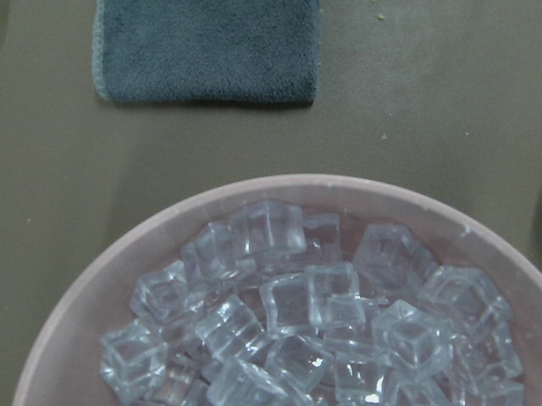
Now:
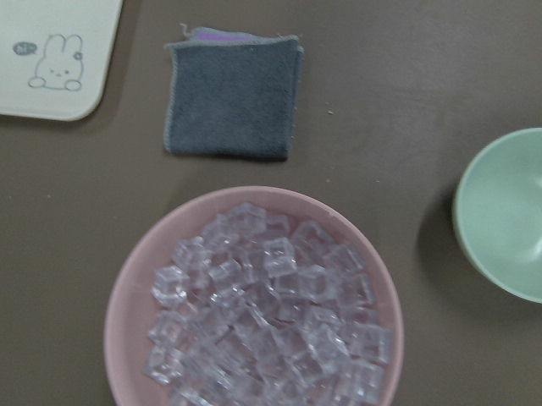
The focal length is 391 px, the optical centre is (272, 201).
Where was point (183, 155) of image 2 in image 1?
[132, 105]
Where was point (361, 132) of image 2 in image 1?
[435, 49]
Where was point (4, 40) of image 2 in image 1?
out of view
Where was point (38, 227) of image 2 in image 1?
out of view
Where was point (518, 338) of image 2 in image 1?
out of view
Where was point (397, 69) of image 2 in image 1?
out of view
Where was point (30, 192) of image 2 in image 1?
out of view
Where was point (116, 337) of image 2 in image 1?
out of view
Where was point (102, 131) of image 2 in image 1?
out of view
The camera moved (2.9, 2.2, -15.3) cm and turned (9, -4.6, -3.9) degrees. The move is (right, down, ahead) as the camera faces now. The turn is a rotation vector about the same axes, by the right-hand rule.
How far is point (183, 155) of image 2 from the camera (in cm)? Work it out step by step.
Same point in image 1: (132, 105)
Lens distortion: small
Without the rotation = (132, 105) rotated by (-9, 4.6, 3.9) degrees = (174, 162)
Parallax in x = 174 - 183 = -9 px, too small to triangulate
Estimated depth ≈ 38.9 cm
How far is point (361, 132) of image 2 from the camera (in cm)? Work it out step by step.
Same point in image 1: (435, 49)
Lens distortion: small
Without the rotation = (435, 49) rotated by (-9, 4.6, 3.9) degrees = (473, 124)
Parallax in x = 473 - 361 = 112 px
Pixels from centre = 473 - 272 = 201 px
Depth = (focal length · move right - pixels from centre · move ahead) / parallax = (391 · 2.9 - 201 · (-15.3)) / 112 = (1133.9 - (-3075.3)) / 112 = 4209.2 / 112 = 37.6 cm
